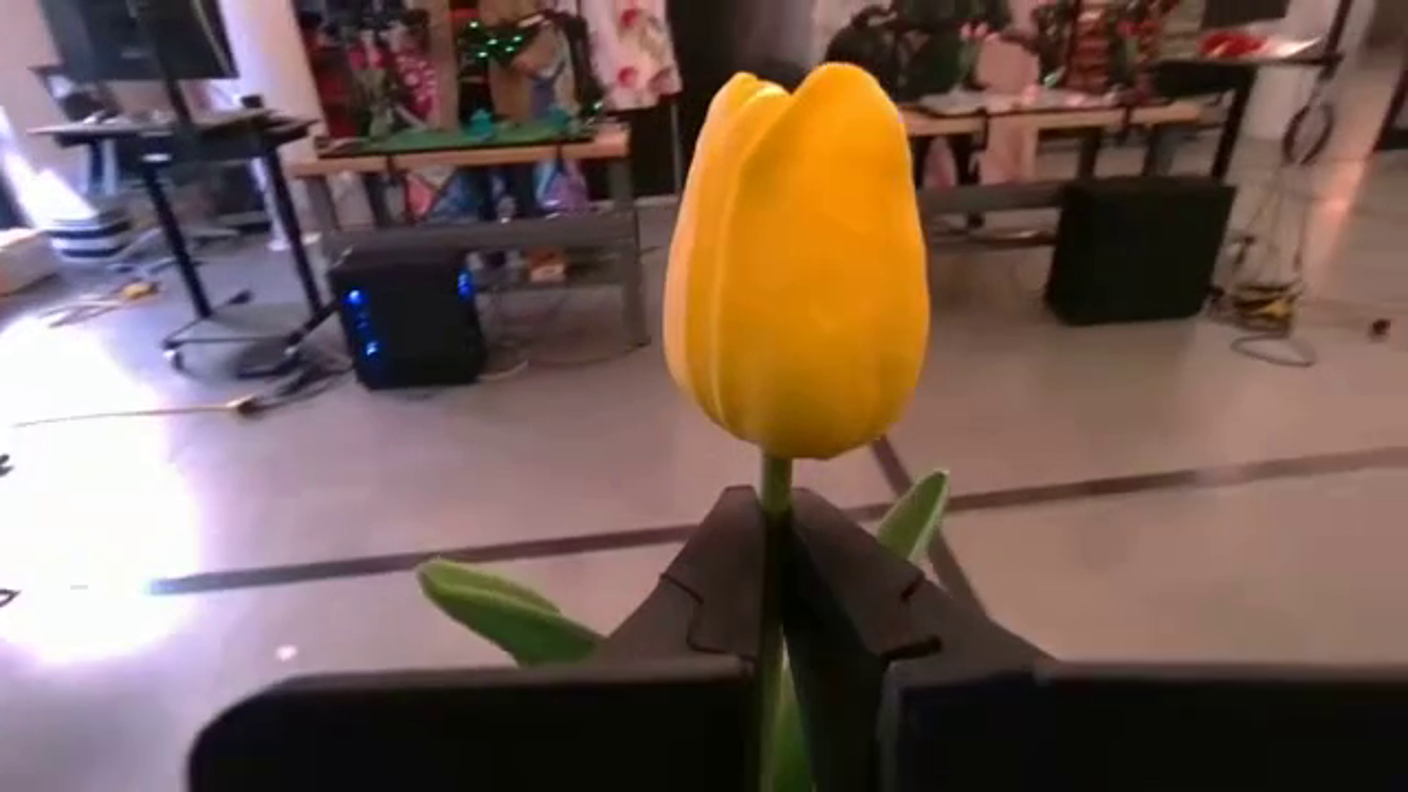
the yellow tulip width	1.2 inches
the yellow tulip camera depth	3.1 inches
